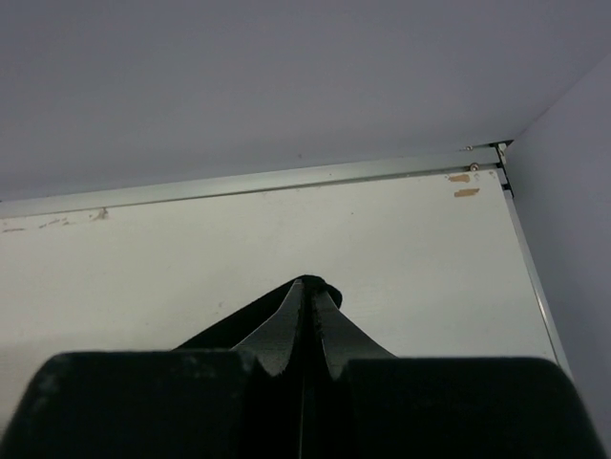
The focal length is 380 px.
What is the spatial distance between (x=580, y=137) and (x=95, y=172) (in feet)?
1.627

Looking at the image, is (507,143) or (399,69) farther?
(507,143)

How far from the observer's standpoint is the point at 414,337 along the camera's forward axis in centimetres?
37.7

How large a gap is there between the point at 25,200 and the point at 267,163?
263 millimetres

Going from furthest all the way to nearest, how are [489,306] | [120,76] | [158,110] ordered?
[489,306] → [158,110] → [120,76]

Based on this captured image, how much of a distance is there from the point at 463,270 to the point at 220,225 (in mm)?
264

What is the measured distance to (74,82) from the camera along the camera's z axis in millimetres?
265

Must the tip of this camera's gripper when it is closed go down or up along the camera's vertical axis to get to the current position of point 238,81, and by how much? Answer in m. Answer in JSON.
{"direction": "up", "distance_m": 0.137}

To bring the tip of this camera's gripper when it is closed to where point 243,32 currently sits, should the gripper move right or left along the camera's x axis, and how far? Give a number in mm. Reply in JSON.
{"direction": "left", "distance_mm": 45}

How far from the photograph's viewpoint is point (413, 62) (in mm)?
303

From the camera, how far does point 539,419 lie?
0.031 metres

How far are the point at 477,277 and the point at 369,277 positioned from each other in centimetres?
11.8

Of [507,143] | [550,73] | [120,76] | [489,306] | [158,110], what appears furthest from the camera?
[507,143]

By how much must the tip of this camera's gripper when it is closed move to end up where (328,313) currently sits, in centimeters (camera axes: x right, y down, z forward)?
(0.6, 0.4, -4.1)

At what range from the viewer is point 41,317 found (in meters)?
0.353

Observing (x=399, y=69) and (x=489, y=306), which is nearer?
(x=399, y=69)

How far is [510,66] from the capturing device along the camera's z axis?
1.080 feet

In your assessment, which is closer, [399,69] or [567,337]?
[399,69]

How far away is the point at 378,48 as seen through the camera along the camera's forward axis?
28.2 centimetres

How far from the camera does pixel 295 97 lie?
320 mm

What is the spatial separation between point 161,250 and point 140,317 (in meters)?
0.069

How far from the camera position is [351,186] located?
42.2cm

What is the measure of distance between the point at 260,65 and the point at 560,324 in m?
0.409

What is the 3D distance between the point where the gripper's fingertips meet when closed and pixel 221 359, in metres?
0.115

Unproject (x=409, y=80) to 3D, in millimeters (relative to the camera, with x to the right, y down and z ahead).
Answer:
(83, -134, 324)

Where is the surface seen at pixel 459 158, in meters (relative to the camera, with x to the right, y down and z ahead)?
(0.182, -0.096, 0.464)

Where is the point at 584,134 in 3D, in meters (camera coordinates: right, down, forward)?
(0.274, -0.102, 0.374)
